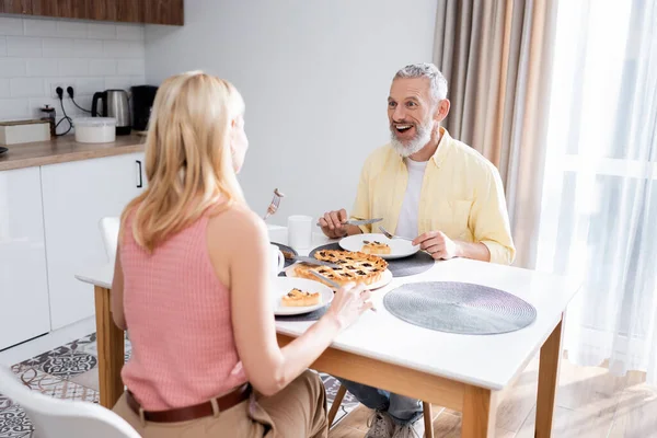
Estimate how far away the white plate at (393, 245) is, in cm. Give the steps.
Endpoints: (342, 238), (414, 254)
Real size: about 23.2 cm
Size in the image = sqrt((414 - 342)^2 + (254 - 238)^2) = 74 px
Focal length: about 670 px
Depth = focal length * real size / size in the image = 670 * 23.2 / 74 = 210.1 cm
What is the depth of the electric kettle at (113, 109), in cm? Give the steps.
Endpoints: (116, 89), (116, 134)
Real size: about 26.5 cm
Size in the image = 134 - 89 = 45 px
Depth = focal length * real size / size in the image = 670 * 26.5 / 45 = 394.6 cm
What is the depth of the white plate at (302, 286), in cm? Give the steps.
Endpoints: (274, 295), (333, 295)
Real size: about 14.7 cm
Size in the image = 333 - 274 = 59 px
Depth = focal length * real size / size in the image = 670 * 14.7 / 59 = 166.9 cm
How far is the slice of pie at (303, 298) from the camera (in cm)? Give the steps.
Endpoints: (281, 297), (320, 297)
Real size: about 9.1 cm
Size in the image = 320 - 281 = 39 px
Depth = focal length * real size / size in the image = 670 * 9.1 / 39 = 156.3 cm
